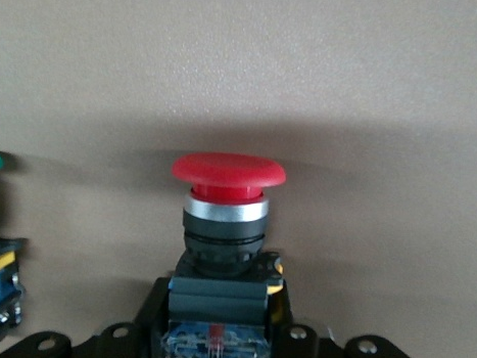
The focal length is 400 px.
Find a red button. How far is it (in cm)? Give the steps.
Location: (222, 177)
Edge pixels: (173, 174), (280, 183)
Span in pixels = √((280 − 173)² + (183 − 174)²) = 107 px
True span ≈ 3.7 cm
Depth = focal length × true span / span in pixels = 400 × 3.7 / 107 = 13.8 cm
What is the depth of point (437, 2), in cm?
14.6
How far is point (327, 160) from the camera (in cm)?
15.5
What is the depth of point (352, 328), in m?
0.162
